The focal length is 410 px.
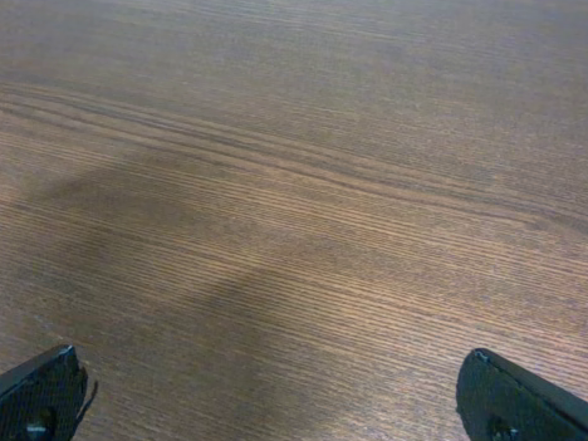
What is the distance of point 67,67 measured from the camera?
0.318 metres

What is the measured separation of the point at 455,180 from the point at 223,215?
0.493 feet

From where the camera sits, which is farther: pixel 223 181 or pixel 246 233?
pixel 223 181

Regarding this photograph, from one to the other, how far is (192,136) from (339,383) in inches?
7.29

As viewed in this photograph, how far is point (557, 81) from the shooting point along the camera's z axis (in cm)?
33.4

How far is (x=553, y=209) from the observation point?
0.848 feet

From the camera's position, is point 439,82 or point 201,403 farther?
point 439,82

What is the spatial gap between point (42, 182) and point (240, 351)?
0.169 metres

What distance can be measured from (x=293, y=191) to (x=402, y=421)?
13.8 cm

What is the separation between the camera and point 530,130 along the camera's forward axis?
0.299 metres

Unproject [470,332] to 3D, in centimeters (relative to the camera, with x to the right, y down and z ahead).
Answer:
(8.8, 5.6, 21.0)

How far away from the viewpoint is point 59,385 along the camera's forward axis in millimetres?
82

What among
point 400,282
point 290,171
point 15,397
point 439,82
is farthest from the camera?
point 439,82

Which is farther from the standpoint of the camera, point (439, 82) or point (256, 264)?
point (439, 82)

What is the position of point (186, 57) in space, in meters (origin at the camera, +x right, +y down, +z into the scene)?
(-0.089, -0.136, 0.332)

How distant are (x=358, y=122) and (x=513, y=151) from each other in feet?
0.349

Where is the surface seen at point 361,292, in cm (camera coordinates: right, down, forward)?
(3.5, 3.8, 21.9)

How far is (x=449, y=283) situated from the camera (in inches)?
8.86

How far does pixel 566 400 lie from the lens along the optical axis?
70mm

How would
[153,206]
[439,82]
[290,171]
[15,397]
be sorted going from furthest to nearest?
[439,82], [290,171], [153,206], [15,397]

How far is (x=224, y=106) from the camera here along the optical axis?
29.9 centimetres

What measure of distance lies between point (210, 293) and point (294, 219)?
6.6cm

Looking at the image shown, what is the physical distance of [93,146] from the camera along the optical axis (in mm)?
270
